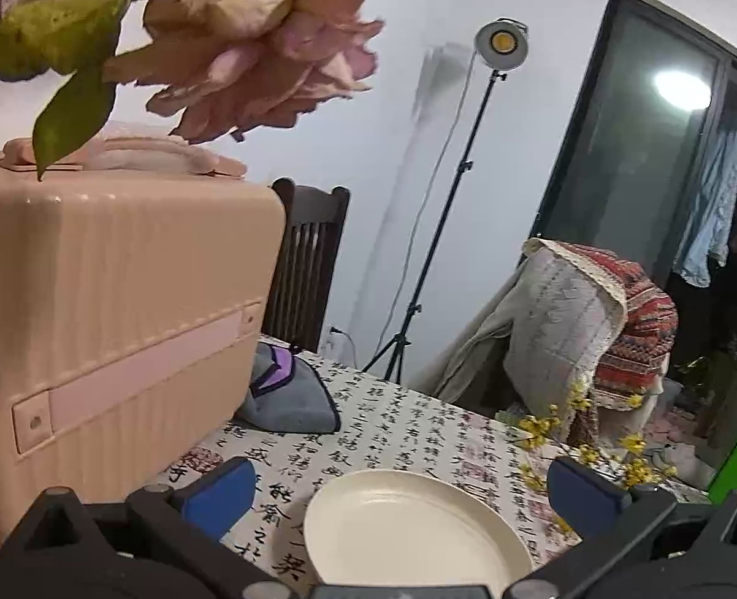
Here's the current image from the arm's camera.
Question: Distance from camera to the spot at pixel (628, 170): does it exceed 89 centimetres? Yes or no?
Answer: Yes

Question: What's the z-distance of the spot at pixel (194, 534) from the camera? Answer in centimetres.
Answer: It's 7.3 centimetres away.

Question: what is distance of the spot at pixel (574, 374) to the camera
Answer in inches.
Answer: It's 38.1 inches away.

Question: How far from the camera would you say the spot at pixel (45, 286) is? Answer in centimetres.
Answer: Estimated at 17.8 centimetres.

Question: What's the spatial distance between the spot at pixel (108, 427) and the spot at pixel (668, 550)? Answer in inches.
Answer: Just about 11.7 inches.

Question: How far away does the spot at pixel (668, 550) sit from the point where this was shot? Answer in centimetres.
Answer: Looks like 7.3 centimetres.

